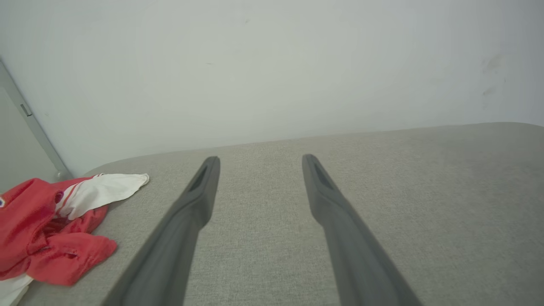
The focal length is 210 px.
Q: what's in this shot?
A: Two dark gripper fingers reach over a grey surface with a crumpled red and white fabric item at the left and a pale wall behind.
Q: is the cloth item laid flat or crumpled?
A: It's crumpled in a loose heap.
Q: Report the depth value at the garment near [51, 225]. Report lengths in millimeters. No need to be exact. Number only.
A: 245
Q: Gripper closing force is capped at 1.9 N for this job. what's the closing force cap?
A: 1.9 N
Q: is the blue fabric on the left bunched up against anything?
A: The fabric is red and white, not blue.
